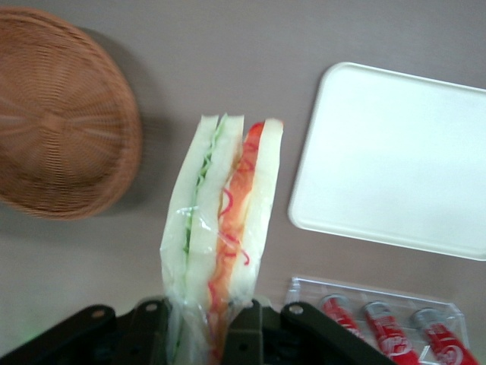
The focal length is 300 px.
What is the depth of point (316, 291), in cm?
55.3
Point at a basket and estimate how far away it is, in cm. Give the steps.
Pixel: (57, 115)
Endpoints: (71, 24), (71, 218)
Size in pixels = 218 − 24 = 194 px
Actual size ≈ 27.5 cm
Depth = focal length × actual size ÷ size in pixels = 300 × 27.5 ÷ 194 = 42.5 cm
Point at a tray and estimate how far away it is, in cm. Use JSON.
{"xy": [394, 160], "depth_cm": 46.1}
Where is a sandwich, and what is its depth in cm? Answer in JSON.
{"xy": [221, 227], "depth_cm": 13.4}
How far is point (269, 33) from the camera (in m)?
0.411
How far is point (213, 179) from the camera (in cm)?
14.8
